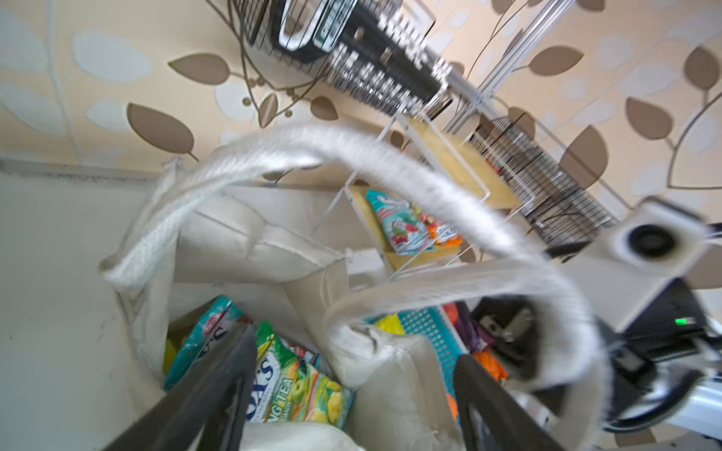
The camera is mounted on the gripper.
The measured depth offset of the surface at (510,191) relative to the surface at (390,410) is 267 millimeters.
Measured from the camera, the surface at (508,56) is 720 millimeters away.
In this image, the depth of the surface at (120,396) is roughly 295 millimeters.
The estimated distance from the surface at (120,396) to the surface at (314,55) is 453 millimeters.
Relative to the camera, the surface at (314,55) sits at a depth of 322 millimeters.
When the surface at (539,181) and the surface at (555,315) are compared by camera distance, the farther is the surface at (539,181).
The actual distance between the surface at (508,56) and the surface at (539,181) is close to 351 millimeters.
